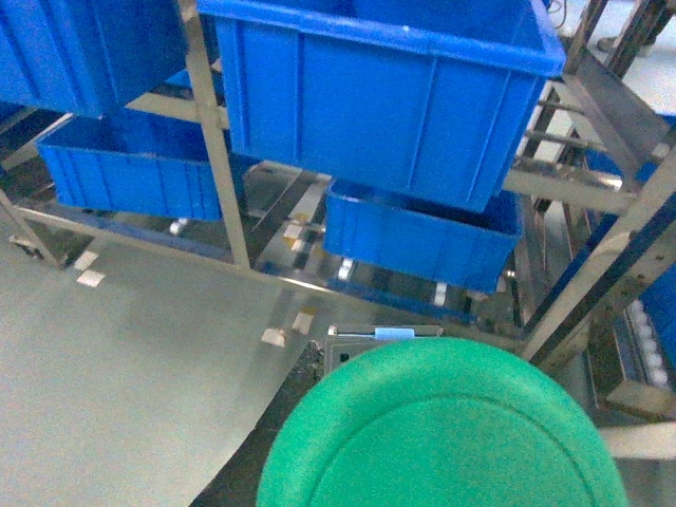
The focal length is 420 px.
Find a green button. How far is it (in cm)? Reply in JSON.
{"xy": [444, 433], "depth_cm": 7.6}
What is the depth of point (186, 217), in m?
1.061
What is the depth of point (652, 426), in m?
0.768
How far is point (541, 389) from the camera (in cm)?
7.5
